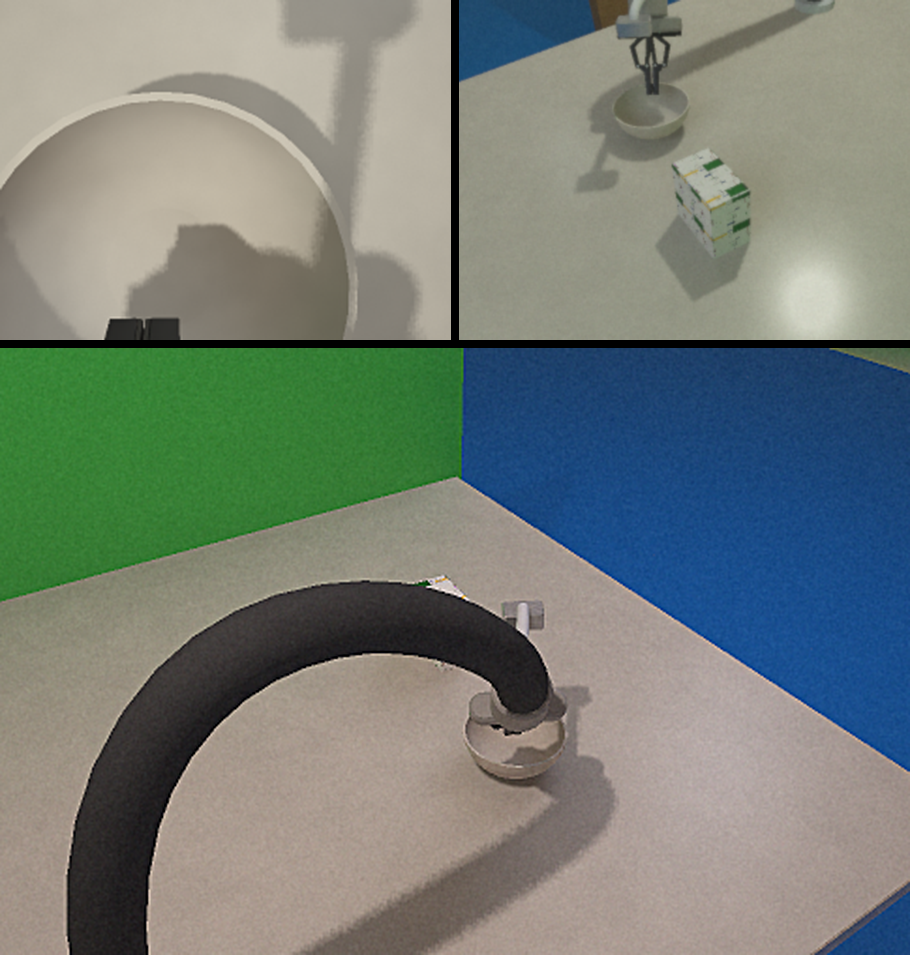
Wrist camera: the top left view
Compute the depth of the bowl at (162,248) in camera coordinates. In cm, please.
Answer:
18.3
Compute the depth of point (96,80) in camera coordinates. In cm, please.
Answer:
18.9
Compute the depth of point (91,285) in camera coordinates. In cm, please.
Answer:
17.7
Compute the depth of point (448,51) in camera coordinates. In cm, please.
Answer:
21.1
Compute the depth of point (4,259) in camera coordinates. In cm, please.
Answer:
14.8
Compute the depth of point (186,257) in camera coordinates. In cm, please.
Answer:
18.4
